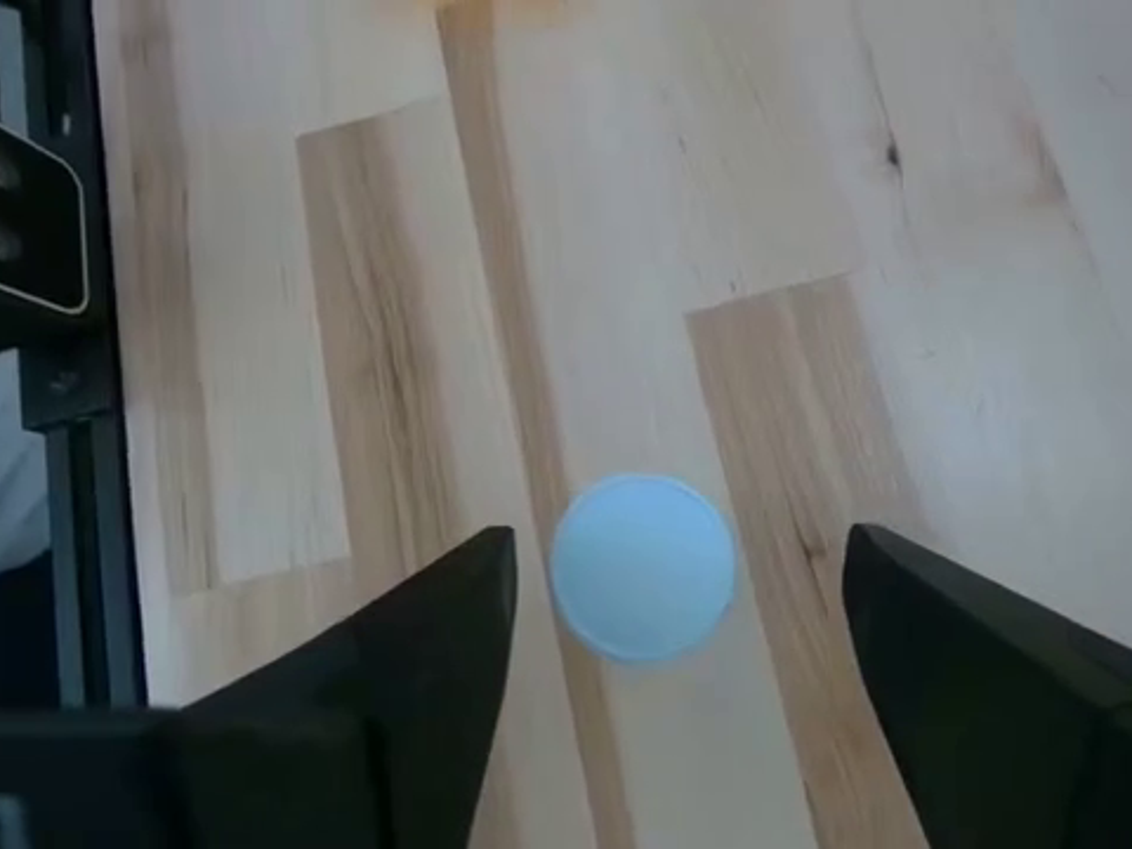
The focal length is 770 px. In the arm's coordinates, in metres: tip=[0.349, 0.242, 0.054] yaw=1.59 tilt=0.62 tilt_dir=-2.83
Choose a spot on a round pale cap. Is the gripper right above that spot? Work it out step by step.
Round pale cap: at (645, 567)
Where the gripper would land: (690, 555)
Error right in the image ~ -0.006 m
Error up in the image ~ -0.002 m
Image right, in the arm's axes = (cos(yaw), sin(yaw)) = (cos(1.59), sin(1.59)) = (-0.019, 1.000)
Image up, in the arm's axes = (-sin(yaw), cos(yaw)) = (-1.000, -0.019)
Move = error right * image right + error up * image up = -0.006 * (-0.019, 1.000) + (-0.002) * (-1.000, -0.019) = (0.002, -0.006) m
New position = tip + move = (0.349, 0.242) + (0.002, -0.006) = (0.351, 0.236) m
Distance to move = sqrt(0.002**2 + (-0.006)**2) = 0.006 m
Lined up (within 0.02 m)? 0.006 < 0.02, so yes
